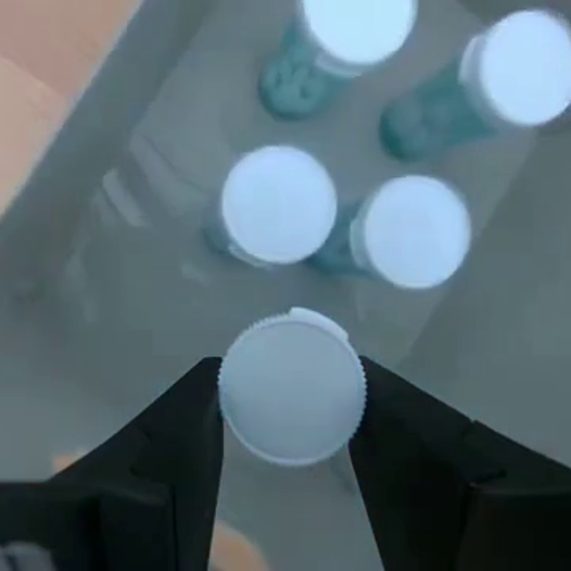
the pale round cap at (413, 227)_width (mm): 27
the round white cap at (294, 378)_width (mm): 25
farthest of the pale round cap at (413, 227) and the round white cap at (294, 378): pale round cap
